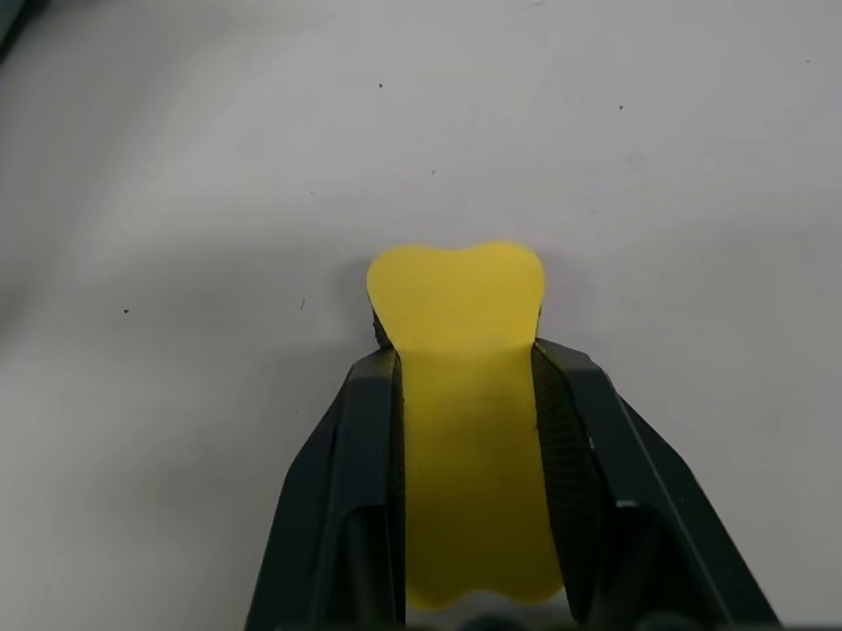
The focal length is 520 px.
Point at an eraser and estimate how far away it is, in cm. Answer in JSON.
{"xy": [463, 393], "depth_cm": 9.2}
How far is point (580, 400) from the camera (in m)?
0.071
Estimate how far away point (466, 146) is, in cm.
13.3
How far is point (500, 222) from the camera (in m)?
0.124
